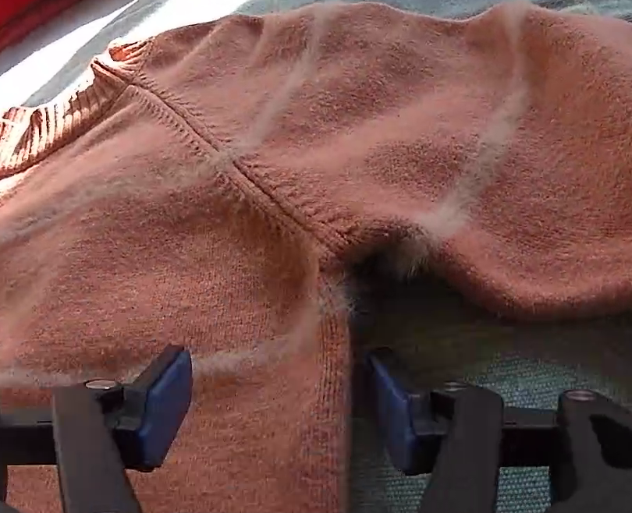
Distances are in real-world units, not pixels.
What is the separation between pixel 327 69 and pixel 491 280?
13.6cm

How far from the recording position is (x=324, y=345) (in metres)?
0.16

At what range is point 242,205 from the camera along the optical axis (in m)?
0.22

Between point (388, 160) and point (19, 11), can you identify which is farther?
point (19, 11)

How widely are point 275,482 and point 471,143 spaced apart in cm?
12.7

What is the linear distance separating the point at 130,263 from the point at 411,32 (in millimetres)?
161

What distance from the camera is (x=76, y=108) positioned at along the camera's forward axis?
36.0 centimetres

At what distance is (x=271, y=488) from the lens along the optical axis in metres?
0.15

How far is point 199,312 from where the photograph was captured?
0.20 m

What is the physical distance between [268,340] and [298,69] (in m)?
0.14

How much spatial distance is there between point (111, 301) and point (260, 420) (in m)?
0.09

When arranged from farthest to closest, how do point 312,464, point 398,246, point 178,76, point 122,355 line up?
1. point 178,76
2. point 122,355
3. point 398,246
4. point 312,464

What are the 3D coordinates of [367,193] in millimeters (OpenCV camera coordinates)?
(17, -20, 185)

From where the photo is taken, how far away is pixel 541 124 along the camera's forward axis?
0.19 meters

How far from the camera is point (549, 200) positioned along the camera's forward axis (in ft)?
0.57

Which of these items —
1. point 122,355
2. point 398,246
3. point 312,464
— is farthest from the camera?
point 122,355

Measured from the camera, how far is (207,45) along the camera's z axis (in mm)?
315

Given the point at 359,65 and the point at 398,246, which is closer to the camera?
the point at 398,246

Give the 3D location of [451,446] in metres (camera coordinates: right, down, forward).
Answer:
(0.020, 0.028, 0.081)

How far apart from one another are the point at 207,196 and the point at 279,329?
7.5 centimetres

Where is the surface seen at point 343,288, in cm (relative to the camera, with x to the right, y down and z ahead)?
(0.8, 0.9, 16.7)

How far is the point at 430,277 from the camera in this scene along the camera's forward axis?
0.581 feet
